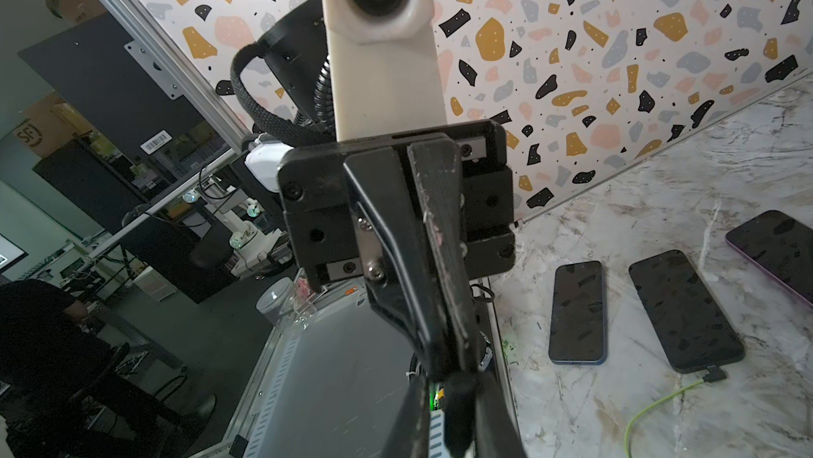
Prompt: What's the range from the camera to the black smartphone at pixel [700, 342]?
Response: 383 millimetres.

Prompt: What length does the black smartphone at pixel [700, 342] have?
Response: 139 millimetres.

